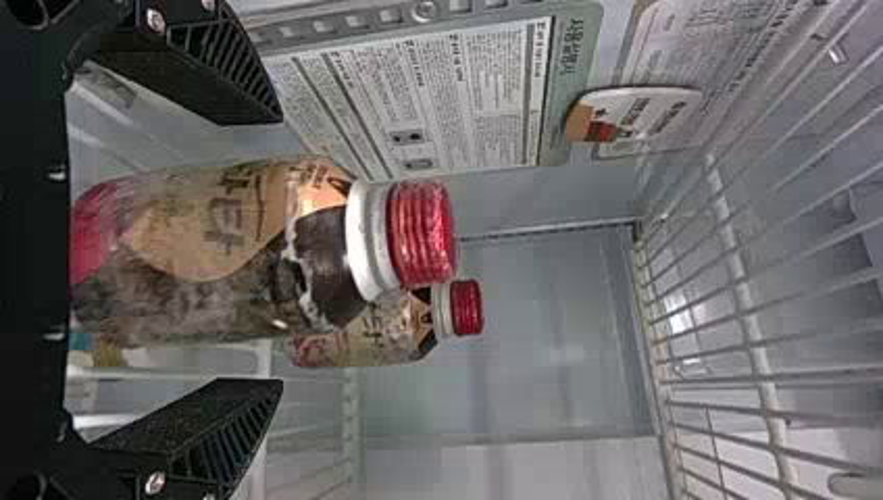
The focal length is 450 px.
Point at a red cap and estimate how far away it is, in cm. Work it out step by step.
Position in the image: (417, 203)
Edge pixels: (421, 182), (421, 284)
Size in the image = 284 - 182 = 102 px
Real size ≈ 3.4 cm
Distance = focal length × real size / size in the image = 450 × 3.4 / 102 = 15.0 cm
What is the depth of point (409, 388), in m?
0.44
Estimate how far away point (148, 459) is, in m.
0.11
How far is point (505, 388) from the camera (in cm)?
42.9
